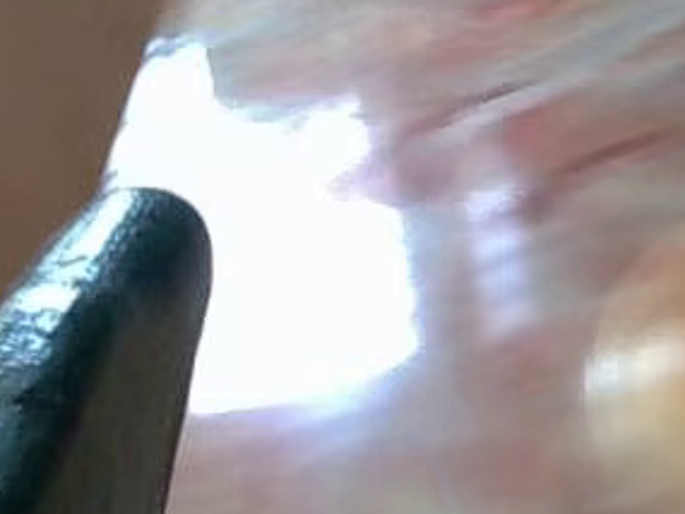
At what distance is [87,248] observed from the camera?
3.47 inches

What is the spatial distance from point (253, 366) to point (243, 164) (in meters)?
0.114

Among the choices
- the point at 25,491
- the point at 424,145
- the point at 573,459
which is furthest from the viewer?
the point at 424,145

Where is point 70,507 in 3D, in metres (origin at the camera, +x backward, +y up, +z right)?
(-0.068, -0.016, -0.018)

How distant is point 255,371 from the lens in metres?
0.278

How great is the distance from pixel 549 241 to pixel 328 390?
3.32 inches

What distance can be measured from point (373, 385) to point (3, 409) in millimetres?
201

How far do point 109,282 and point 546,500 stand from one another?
0.542ft

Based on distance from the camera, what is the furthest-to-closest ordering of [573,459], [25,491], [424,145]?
[424,145] > [573,459] > [25,491]

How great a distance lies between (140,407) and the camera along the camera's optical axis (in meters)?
0.083

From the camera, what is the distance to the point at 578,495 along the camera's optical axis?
22.3 centimetres

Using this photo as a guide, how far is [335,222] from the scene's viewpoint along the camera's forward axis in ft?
1.083

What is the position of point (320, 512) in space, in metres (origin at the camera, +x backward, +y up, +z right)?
(-0.236, -0.060, -0.005)

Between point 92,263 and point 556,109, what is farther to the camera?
point 556,109

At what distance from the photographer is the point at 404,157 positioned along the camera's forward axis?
35.6 cm

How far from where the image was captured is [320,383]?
0.270m

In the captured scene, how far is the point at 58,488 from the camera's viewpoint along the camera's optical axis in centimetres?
6.6

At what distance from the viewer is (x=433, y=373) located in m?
0.263

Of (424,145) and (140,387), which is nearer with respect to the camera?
(140,387)

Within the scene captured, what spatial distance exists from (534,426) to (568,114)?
0.511 feet

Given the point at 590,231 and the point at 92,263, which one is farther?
the point at 590,231

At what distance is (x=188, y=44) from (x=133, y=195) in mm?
409

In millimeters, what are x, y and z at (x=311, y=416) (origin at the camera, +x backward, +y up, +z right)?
(-261, -41, -8)
